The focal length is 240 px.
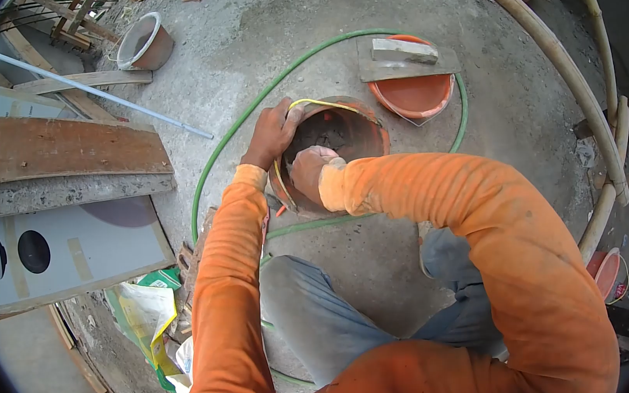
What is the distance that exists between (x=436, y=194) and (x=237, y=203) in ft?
0.941

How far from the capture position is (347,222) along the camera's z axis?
73.4 centimetres

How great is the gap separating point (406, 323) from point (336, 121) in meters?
0.728

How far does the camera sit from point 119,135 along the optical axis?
0.625m

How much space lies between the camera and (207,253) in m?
0.325

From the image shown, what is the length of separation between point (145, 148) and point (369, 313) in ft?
3.326

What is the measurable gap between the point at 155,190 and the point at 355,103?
726 mm

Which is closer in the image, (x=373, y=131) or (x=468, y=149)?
(x=373, y=131)

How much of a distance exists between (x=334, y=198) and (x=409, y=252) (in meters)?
0.490

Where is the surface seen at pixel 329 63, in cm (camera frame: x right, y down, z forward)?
(4.8, -44.7, 71.8)

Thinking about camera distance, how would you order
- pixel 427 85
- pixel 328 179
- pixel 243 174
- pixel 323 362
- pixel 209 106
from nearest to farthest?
1. pixel 328 179
2. pixel 243 174
3. pixel 323 362
4. pixel 427 85
5. pixel 209 106

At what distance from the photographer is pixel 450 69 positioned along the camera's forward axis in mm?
490

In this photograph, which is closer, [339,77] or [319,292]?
[319,292]

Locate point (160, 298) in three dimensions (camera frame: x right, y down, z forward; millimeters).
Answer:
(-649, 435, 785)

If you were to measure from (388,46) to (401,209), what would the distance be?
43.0 cm

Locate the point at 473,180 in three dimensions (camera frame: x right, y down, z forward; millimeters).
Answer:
(158, -14, 200)

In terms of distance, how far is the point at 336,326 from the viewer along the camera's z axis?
0.460m

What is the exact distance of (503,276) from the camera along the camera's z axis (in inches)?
5.68

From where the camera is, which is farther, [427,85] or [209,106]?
[209,106]

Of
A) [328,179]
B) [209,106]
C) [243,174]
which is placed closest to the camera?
[328,179]

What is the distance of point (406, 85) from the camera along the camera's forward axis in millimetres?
540

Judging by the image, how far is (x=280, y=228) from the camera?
0.765 metres

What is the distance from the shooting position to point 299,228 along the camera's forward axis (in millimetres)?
752
